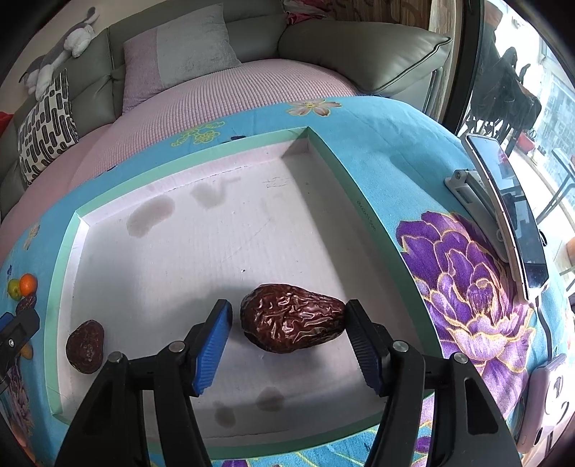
camera-to-spot at column 239, row 102 distance ... 0.323 m
the spot at column 385, row 195 observed depth ... 0.169 m
line length the spot at column 428, row 241 to the spot at column 136, row 218 ... 0.266 m
depth reading for the spot at column 136, row 218 ... 0.186 m
